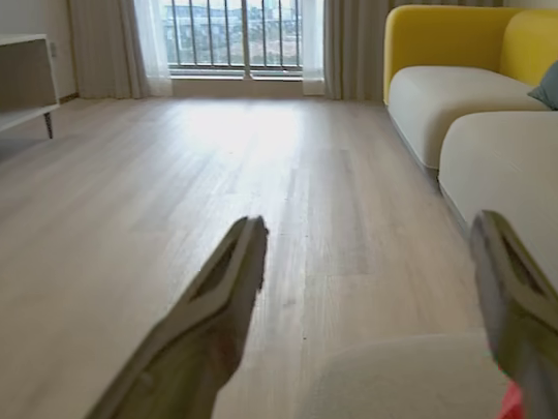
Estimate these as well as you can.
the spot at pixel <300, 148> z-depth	2.45 metres
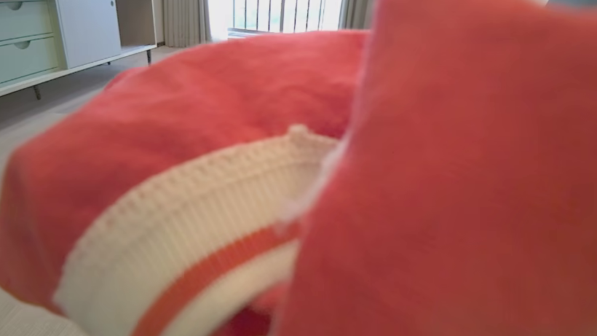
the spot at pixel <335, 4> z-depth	3.56 metres
